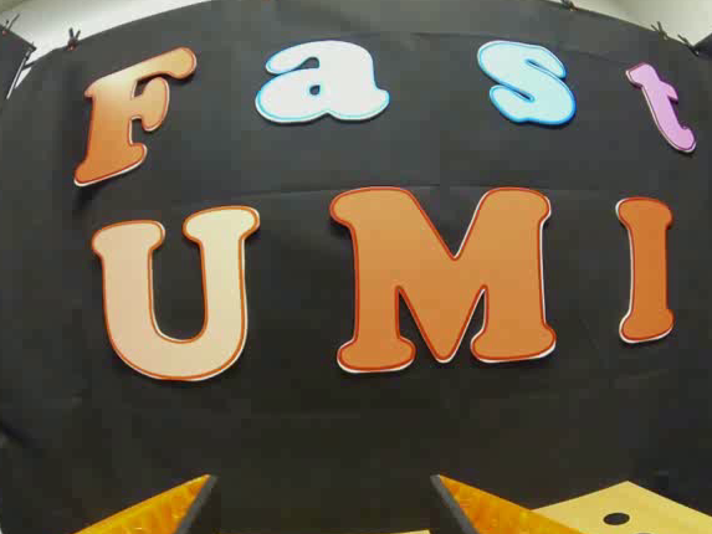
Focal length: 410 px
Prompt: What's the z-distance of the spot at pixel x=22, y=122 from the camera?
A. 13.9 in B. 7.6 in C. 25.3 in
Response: C

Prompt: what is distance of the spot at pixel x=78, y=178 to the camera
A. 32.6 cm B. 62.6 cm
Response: B

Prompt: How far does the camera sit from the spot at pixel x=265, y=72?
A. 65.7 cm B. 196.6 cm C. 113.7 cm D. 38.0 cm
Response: A

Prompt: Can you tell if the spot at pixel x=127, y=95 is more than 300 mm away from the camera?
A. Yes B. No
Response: A

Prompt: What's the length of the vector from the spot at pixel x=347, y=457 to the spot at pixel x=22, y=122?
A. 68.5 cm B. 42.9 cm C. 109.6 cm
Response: C

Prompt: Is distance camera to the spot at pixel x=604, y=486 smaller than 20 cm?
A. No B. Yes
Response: A

